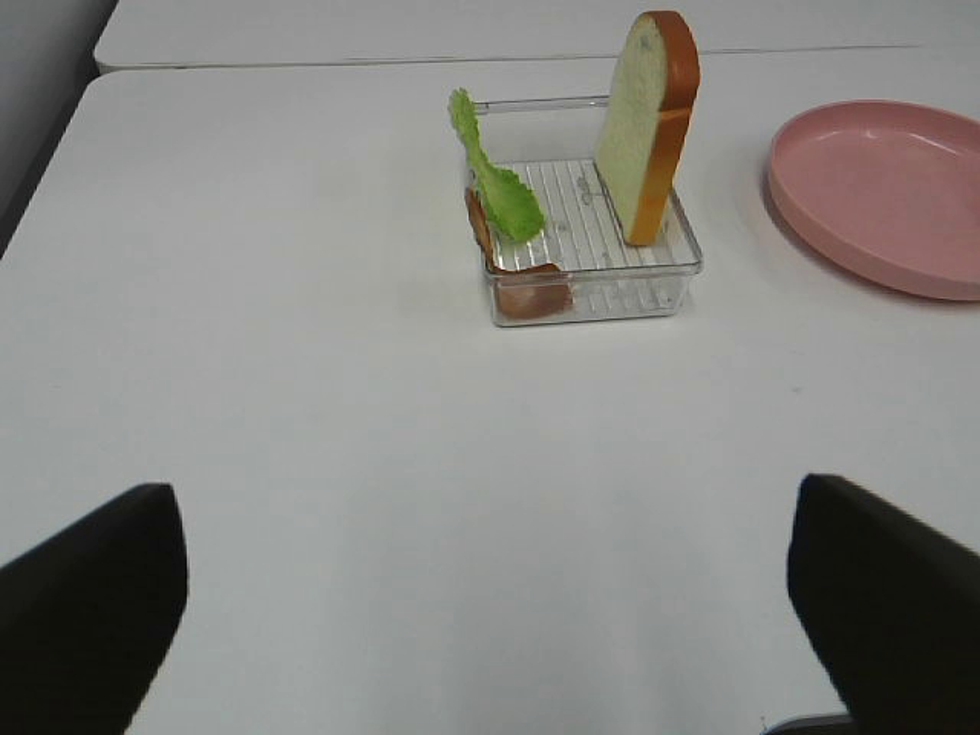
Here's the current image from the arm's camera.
the move, not forward, that aims the claw at the bread slice seen at (x=659, y=72)?
[A] left: 11cm and down: 6cm
[B] left: 11cm and up: 6cm
[C] right: 11cm and up: 6cm
[D] right: 11cm and down: 6cm
[C] right: 11cm and up: 6cm
Along the line the hand is pointing, how far ahead of the fingertips does the bread slice seen at (x=659, y=72) lie?
[A] 18cm
[B] 26cm
[C] 13cm
[D] 37cm
[D] 37cm
